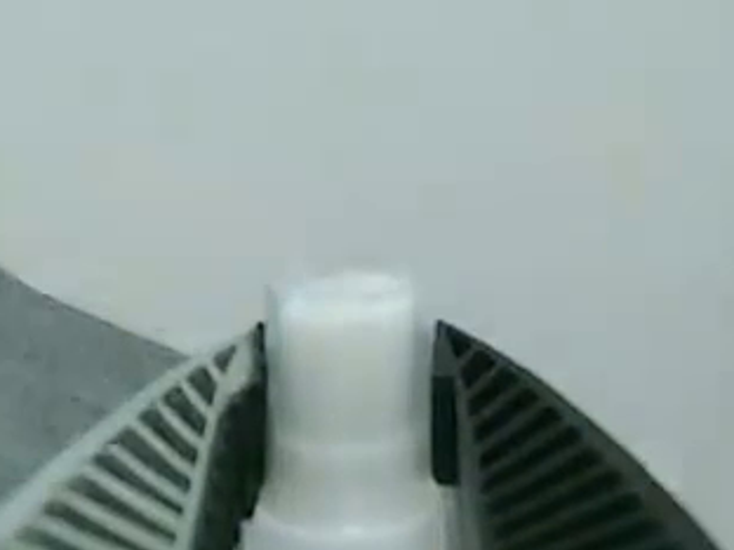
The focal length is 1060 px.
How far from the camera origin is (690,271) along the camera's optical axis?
1.727 ft

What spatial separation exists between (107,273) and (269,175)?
9.5cm

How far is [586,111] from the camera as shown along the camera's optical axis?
0.491 m

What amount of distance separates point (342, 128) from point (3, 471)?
204 millimetres

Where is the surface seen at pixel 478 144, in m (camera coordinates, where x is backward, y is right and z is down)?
(-0.498, 0.053, -0.062)

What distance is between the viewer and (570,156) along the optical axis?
0.501m

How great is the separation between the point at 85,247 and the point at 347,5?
0.567 feet

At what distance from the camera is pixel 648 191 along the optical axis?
0.508 meters

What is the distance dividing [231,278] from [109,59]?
0.394 ft

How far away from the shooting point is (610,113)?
0.492m

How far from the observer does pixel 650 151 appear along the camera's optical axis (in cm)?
50.0

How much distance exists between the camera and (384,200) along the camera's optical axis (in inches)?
20.06

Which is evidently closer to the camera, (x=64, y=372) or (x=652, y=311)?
(x=64, y=372)

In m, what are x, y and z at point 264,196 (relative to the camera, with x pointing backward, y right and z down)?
(-0.508, -0.049, -0.038)

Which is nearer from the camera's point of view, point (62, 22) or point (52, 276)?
point (62, 22)

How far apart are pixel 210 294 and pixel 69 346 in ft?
0.231

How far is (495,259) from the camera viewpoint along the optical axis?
52.3cm

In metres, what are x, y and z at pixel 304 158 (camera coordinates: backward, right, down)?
(-0.500, -0.030, -0.055)

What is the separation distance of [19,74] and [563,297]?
11.02 inches

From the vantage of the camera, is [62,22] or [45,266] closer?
[62,22]

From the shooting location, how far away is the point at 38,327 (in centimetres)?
50.0
